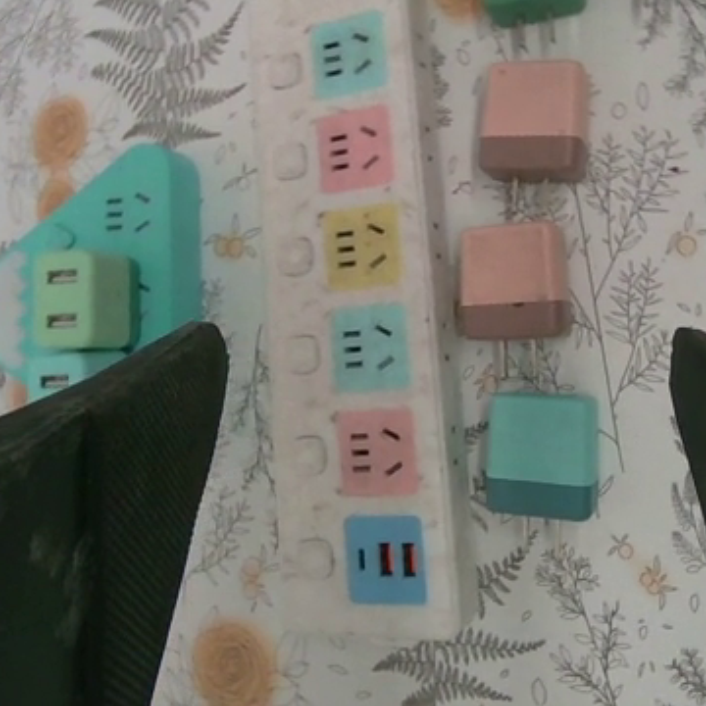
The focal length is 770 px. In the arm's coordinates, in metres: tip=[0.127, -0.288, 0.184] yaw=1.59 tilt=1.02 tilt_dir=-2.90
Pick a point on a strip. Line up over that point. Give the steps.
Strip: at (348, 302)
Where the gripper would land: (597, 337)
Offset right in the picture: about -0.097 m
Offset up in the picture: about 0.014 m
Picture right, in the arm's axes = (cos(yaw), sin(yaw)) = (cos(1.59), sin(1.59)) = (-0.019, 1.000)
Picture up, in the arm's axes = (-sin(yaw), cos(yaw)) = (-1.000, -0.019)
Move = offset right * picture right + offset up * picture up = -0.097 * (-0.019, 1.000) + 0.014 * (-1.000, -0.019) = (-0.012, -0.097) m
Goal = tip + move = (0.127, -0.288) + (-0.012, -0.097) = (0.115, -0.385) m
Length of the move = sqrt((-0.012)^2 + (-0.097)^2) = 0.098 m
Lined up already (within 0.02 m)? 0.098 >= 0.02, so no
